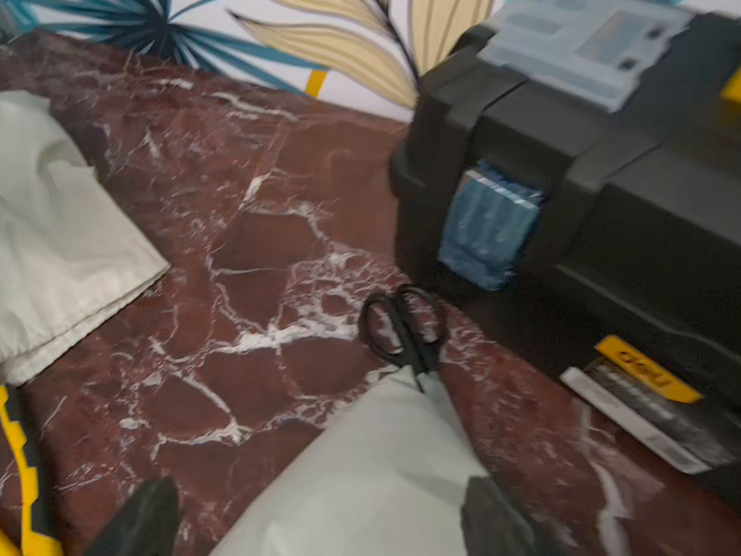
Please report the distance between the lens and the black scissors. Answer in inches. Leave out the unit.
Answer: 14.0
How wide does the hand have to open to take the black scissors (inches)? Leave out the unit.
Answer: 2.7
